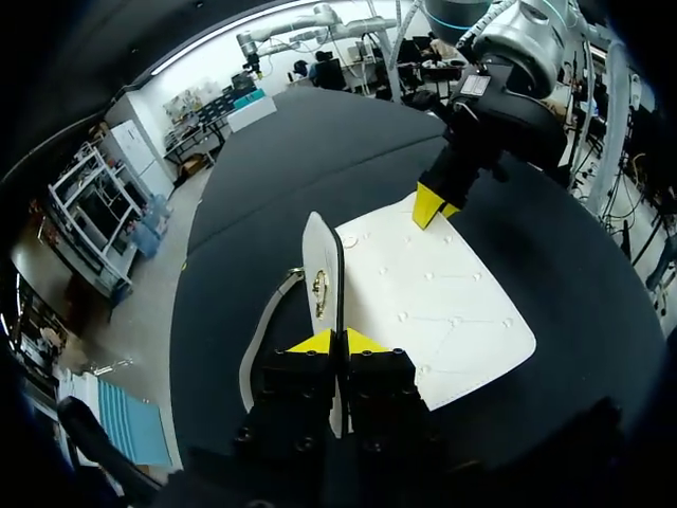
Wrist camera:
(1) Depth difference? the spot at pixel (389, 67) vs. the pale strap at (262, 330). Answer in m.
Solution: Around 1.242 m
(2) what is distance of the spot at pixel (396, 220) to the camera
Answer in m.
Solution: Around 0.225 m
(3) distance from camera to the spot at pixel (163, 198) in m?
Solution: Around 2.818 m
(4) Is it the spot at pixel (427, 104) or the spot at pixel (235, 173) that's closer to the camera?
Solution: The spot at pixel (427, 104)
